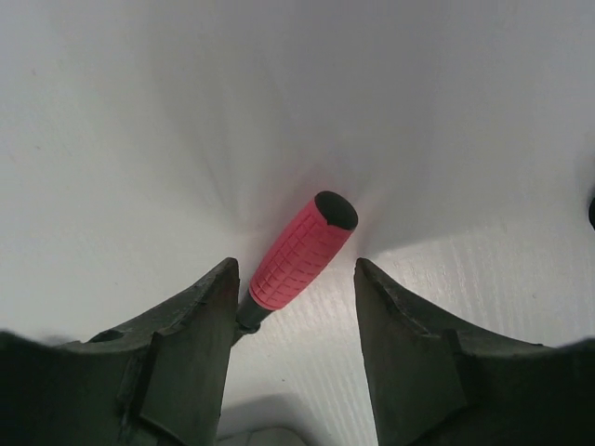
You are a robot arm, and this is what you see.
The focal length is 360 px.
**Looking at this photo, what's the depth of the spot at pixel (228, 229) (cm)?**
Maybe 16.0 cm.

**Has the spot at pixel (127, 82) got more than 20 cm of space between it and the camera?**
no

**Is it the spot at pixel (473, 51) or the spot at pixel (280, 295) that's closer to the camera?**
the spot at pixel (473, 51)

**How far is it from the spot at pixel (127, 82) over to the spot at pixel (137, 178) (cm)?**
Somewhere around 4.0 cm.

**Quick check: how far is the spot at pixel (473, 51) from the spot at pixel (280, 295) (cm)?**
10.8 cm

